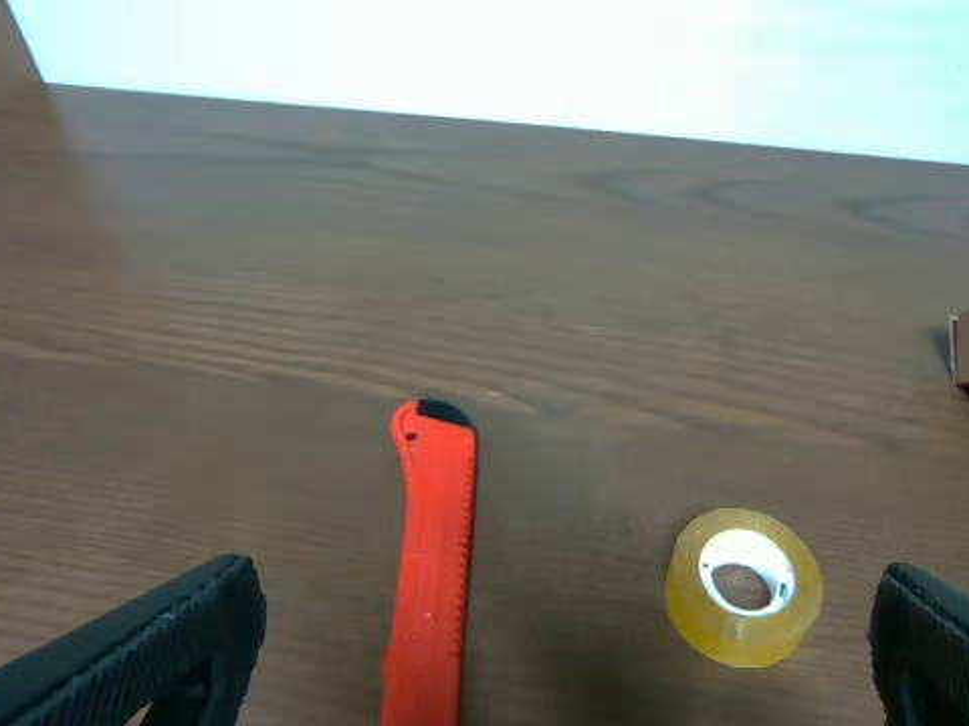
Packing a shelf left to right in the order shown in the photo, does the red box cutter go in before or after the yellow tape roll? -> before
If this picture were rotated 90 degrees clockwise, which of the yellow tape roll or the red box cutter would be further left? -> the yellow tape roll
If you're looking at the red box cutter in the image and want to look at the yellow tape roll next, which way do you shift your gaze, right or left? -> right
Ranked by vertical place in the image, with rank 1 nearest the top edge, which of the yellow tape roll or the red box cutter has the higher-numbered rank? -> the yellow tape roll
